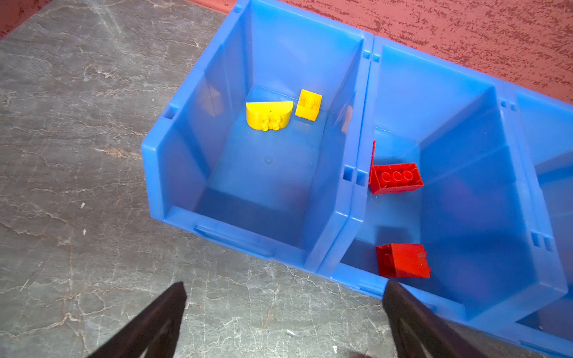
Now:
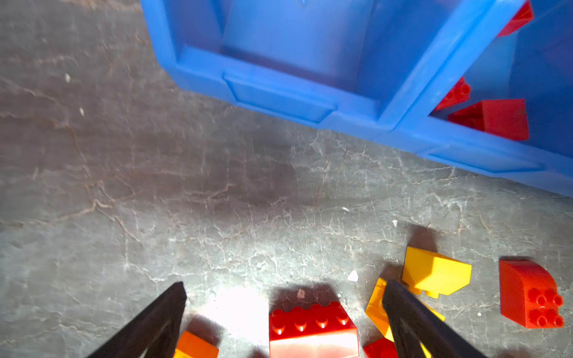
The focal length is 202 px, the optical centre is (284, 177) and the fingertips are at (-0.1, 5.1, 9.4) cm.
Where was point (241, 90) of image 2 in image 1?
[208, 234]
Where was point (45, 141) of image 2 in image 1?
[44, 256]
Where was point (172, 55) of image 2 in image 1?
[161, 213]
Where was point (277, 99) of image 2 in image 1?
[233, 243]
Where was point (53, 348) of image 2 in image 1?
out of view
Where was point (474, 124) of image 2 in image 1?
[389, 260]
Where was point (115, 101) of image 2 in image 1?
[113, 225]
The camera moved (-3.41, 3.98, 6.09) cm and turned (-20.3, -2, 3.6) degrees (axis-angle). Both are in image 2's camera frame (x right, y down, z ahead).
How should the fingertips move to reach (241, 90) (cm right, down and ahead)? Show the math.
Same point in image 1: (208, 234)
Lens distortion: small, but non-square pixels can throw off triangulation
Estimated depth ≈ 13.6 cm
Right of the camera ≈ -2.9 cm
Down from the camera ≈ -5.5 cm
From the fingertips = (right, down, depth) - fingertips = (-2.9, -5.5, 13.6) - (-0.1, 5.1, 9.4) = (-2.8, -10.6, 4.2) cm
Would closing now pinch that exact spot? no
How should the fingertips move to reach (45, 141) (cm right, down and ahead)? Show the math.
Same point in image 1: (44, 256)
Lens distortion: small, but non-square pixels can throw off triangulation
Estimated depth ≈ 16.4 cm
Right of the camera ≈ -19.5 cm
Down from the camera ≈ -2.7 cm
From the fingertips = (right, down, depth) - fingertips = (-19.5, -2.7, 16.4) - (-0.1, 5.1, 9.4) = (-19.4, -7.8, 7.0) cm
Would closing now pinch that exact spot? no
